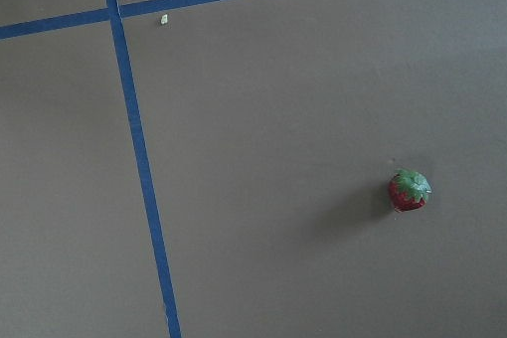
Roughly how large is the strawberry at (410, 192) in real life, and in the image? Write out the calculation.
Actual size ≈ 3.1 cm
Edge pixels: (405, 169), (414, 209)
Size in pixels = √((414 − 405)² + (209 − 169)²) = 41 px
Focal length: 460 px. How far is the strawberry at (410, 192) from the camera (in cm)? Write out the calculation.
Depth = focal length × actual size ÷ size in pixels = 460 × 3.1 ÷ 41 = 34.8 cm
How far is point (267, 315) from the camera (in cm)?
40.0
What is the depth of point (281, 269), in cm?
39.6
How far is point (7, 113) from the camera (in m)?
0.380
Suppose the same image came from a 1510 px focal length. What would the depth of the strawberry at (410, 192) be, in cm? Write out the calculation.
Depth = focal length × actual size ÷ size in pixels = 1510 × 3.1 ÷ 41 = 114.2 cm
